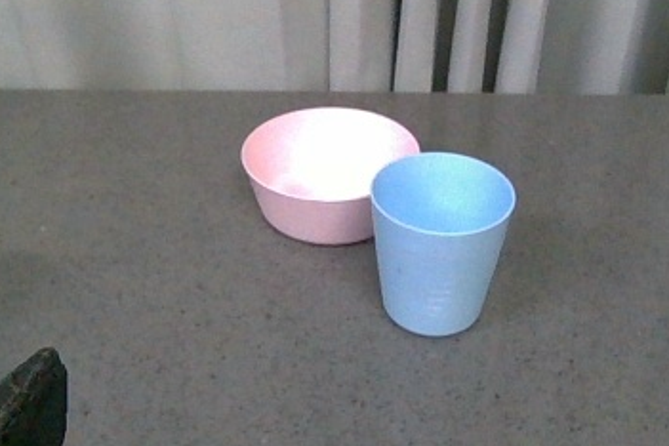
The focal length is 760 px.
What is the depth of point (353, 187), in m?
0.548
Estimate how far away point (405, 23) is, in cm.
64.5
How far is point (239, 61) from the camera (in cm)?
68.5
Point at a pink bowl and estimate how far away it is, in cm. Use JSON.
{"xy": [311, 159], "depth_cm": 56.1}
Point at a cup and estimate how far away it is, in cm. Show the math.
Pixel: (443, 204)
Opposite edges: (402, 324), (456, 156)
Size in the image = √((456 - 402)² + (324 - 156)²) = 176 px
True size ≈ 10.0 cm
Depth = focal length × true size / size in the image = 760 × 10.0 / 176 = 43.2 cm
